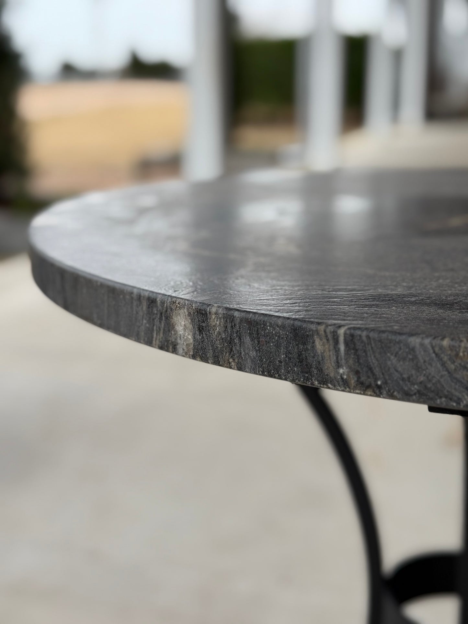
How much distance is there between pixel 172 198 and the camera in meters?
1.21

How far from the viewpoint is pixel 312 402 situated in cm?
109

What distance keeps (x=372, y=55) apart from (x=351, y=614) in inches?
375

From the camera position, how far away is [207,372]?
110 inches

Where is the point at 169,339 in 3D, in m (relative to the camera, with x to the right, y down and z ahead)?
(-0.05, 0.02, 0.59)

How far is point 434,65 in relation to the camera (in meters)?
13.9

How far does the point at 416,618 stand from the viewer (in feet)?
4.89

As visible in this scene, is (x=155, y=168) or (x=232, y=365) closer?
(x=232, y=365)

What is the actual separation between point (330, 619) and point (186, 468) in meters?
0.67

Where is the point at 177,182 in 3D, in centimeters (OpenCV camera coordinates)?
(-11, -24, 141)

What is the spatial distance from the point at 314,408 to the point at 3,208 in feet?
11.9

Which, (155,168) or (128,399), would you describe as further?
(155,168)

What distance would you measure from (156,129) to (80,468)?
3388 mm

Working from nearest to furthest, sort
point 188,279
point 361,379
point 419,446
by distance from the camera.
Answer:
1. point 361,379
2. point 188,279
3. point 419,446

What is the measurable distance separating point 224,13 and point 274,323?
501cm

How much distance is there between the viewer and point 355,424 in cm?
235

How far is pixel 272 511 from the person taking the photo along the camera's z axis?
5.98 ft

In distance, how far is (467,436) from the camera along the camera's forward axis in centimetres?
110

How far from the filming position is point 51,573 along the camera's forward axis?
1597 mm

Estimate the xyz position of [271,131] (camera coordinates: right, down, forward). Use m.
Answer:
(0.36, -1.72, 7.14)

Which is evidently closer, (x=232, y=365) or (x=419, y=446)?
(x=232, y=365)

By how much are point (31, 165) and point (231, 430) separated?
2.71 metres

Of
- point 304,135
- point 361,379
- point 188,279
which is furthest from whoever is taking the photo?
point 304,135
